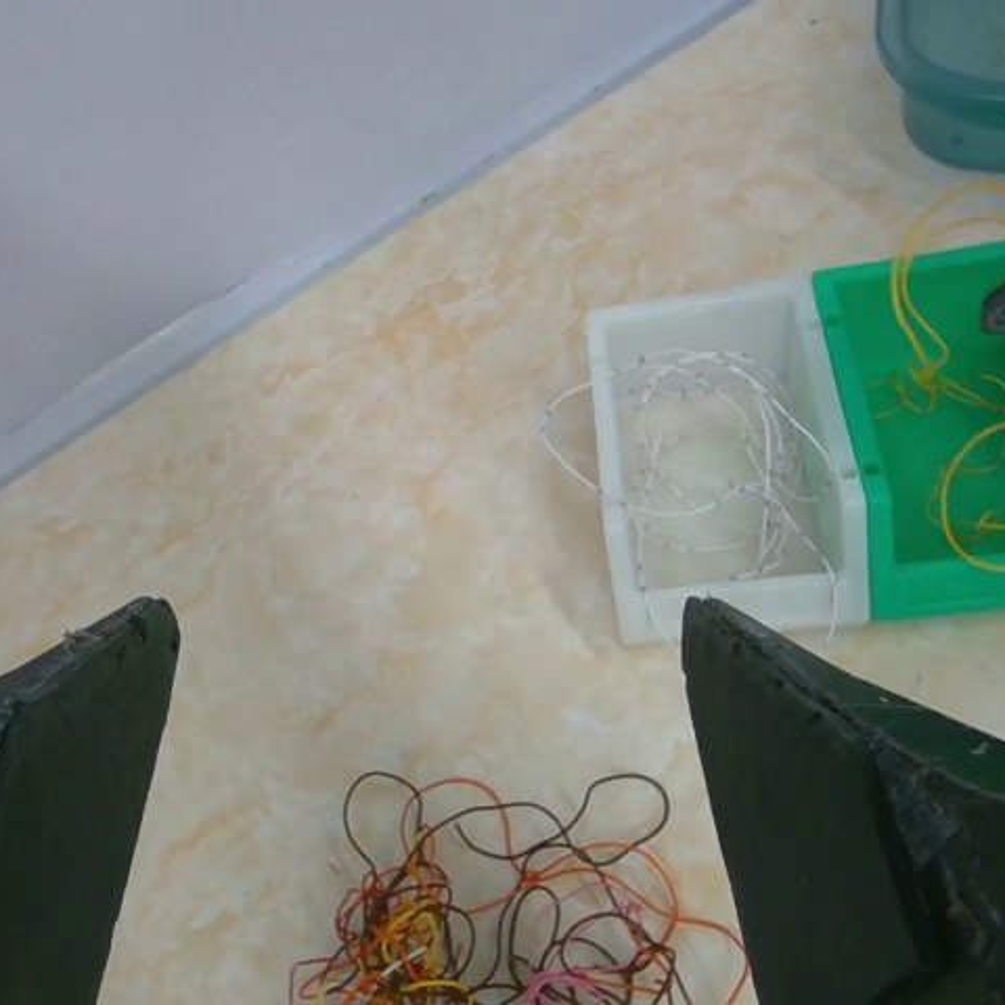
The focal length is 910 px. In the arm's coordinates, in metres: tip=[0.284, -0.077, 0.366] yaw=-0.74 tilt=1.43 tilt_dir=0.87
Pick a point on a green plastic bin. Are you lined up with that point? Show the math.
Green plastic bin: pixel (907, 440)
Where the gripper would land if lowered vertically: (650, 905)
Error right in the image ≈ 0.173 m
Error up in the image ≈ 0.231 m
Image right, in the arm's axes = (cos(yaw), sin(yaw)) = (cos(-0.74), sin(-0.74)) = (0.738, -0.674)
Image up, in the arm's axes = (-sin(yaw), cos(yaw)) = (0.674, 0.738)
Move = error right × image right + error up × image up = 0.173 × (0.738, -0.674) + 0.231 × (0.674, 0.738) = (0.283, 0.054) m
Goal = tip + move = (0.284, -0.077) + (0.283, 0.054) = (0.567, -0.023) m
Length of the move = √(0.283² + 0.054²) = 0.288 m
Lined up (within 0.02 m)? 0.288 ≥ 0.02, so no
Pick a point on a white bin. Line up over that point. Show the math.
White bin: pixel (752, 319)
Where the gripper would land if lowered vertically: (650, 905)
Error right in the image ≈ 0.100 m
Error up in the image ≈ 0.285 m
Image right, in the arm's axes = (cos(yaw), sin(yaw)) = (cos(-0.74), sin(-0.74)) = (0.738, -0.674)
Image up, in the arm's axes = (-sin(yaw), cos(yaw)) = (0.674, 0.738)
Move = error right × image right + error up × image up = 0.100 × (0.738, -0.674) + 0.285 × (0.674, 0.738) = (0.266, 0.143) m
Goal = tip + move = (0.284, -0.077) + (0.266, 0.143) = (0.550, 0.066) m
Length of the move = √(0.266² + 0.143²) = 0.302 m
Already lined up (within 0.02 m)? 0.302 ≥ 0.02, so no
